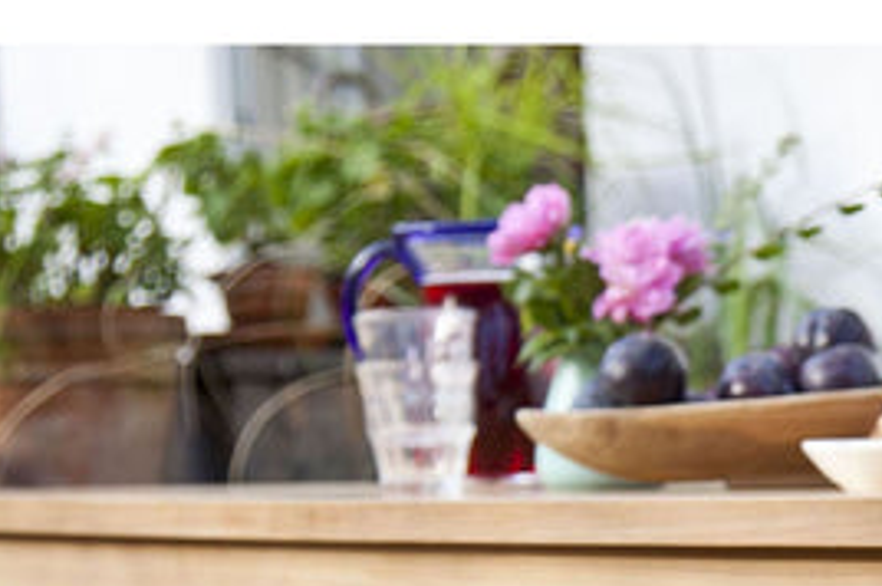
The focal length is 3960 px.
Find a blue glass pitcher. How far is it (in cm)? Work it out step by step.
Position in the image: (495, 324)
Edges: (409, 222), (531, 469)
Span in the image = sqrt((531 - 409)**2 + (469 - 222)**2) = 275 px
Physical span ~ 24.2 cm
Distance from the camera = focal length * physical span / span in the image = 3960 * 24.2 / 275 = 348.5 cm
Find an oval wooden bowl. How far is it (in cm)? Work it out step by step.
Position in the image: (709, 436)
Edges: (534, 439), (873, 423)
Span in the image = sqrt((873 - 534)**2 + (439 - 423)**2) = 339 px
Physical span ~ 25.6 cm
Distance from the camera = focal length * physical span / span in the image = 3960 * 25.6 / 339 = 299.0 cm
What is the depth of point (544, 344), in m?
3.271
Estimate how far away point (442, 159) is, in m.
4.699
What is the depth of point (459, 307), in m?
3.386
